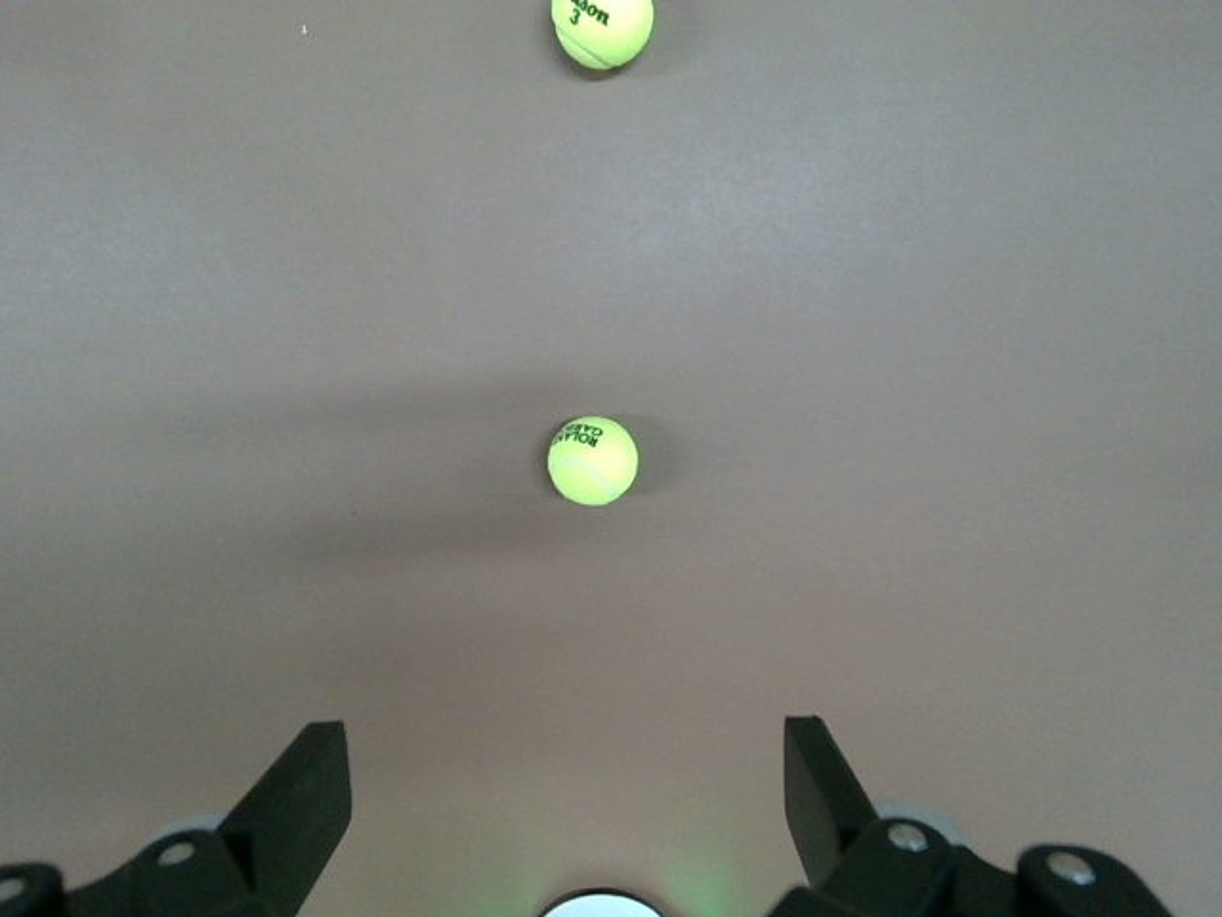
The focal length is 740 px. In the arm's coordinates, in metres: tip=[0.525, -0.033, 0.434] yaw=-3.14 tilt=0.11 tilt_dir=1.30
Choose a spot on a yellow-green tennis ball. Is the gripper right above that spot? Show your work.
Yellow-green tennis ball: pixel (592, 457)
Spot straight below the gripper: (611, 421)
Offset right in the picture ≈ -0.013 m
Offset up in the picture ≈ -0.022 m
Picture right, in the arm's axes = (cos(yaw), sin(yaw)) = (cos(-3.14), sin(-3.14)) = (-1.000, -0.002)
Picture up, in the arm's axes = (-sin(yaw), cos(yaw)) = (0.002, -1.000)
Move = offset right * picture right + offset up * picture up = -0.013 * (-1.000, -0.002) + (-0.022) * (0.002, -1.000) = (0.013, 0.022) m
Target = tip + move = (0.525, -0.033) + (0.013, 0.022) = (0.538, -0.011) m
Length of the move = sqrt(0.013^2 + 0.022^2) = 0.026 m
Lined up (within 0.02 m)? 0.026 >= 0.02, so no
